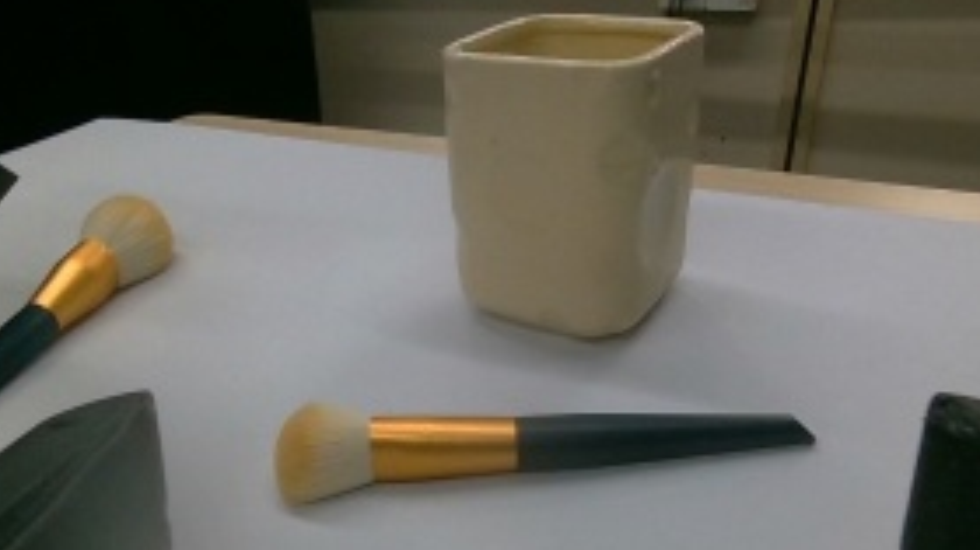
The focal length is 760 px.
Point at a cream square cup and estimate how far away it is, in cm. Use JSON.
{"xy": [572, 85], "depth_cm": 25.0}
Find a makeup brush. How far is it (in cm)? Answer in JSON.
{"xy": [124, 253], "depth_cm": 36.5}
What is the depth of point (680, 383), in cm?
28.0
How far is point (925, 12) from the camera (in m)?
1.225
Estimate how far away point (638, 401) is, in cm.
27.2
